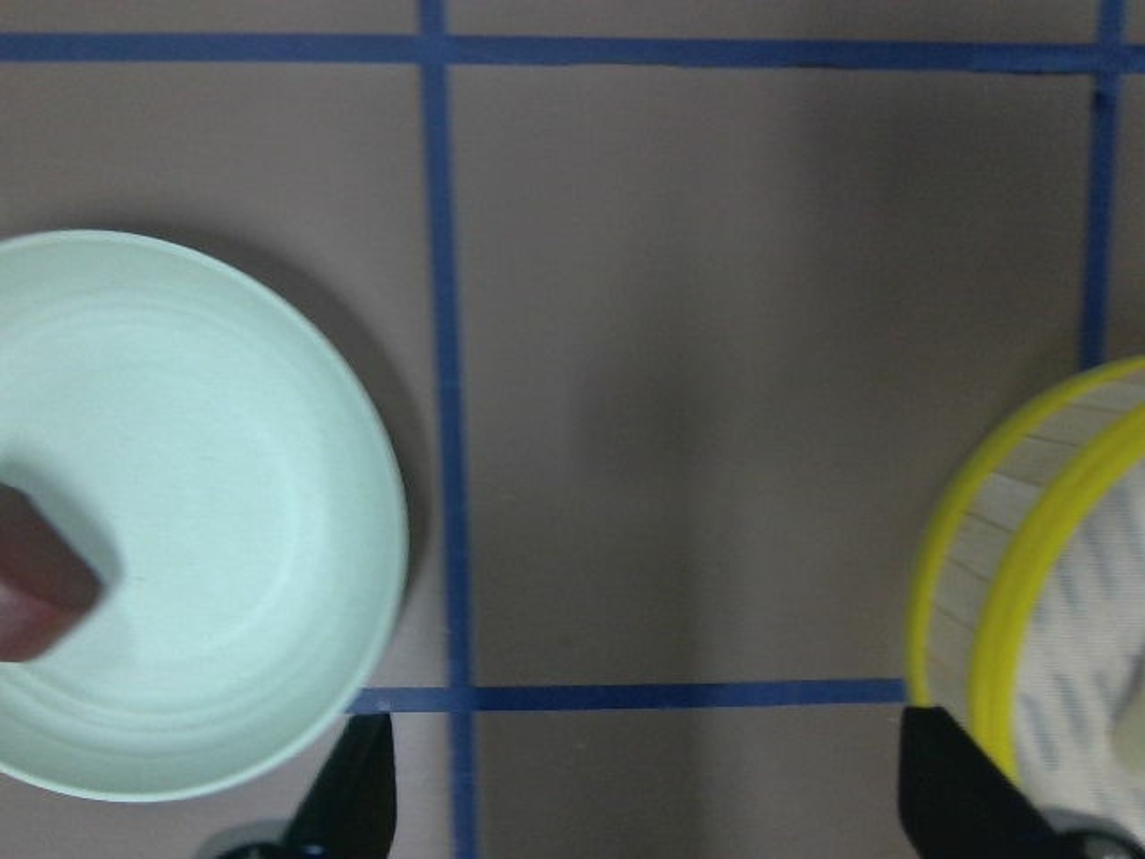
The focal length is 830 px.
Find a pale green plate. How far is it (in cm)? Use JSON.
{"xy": [188, 430], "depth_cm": 30.4}
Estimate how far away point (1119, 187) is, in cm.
30.8
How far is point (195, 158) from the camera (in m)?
0.296
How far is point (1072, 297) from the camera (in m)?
0.311
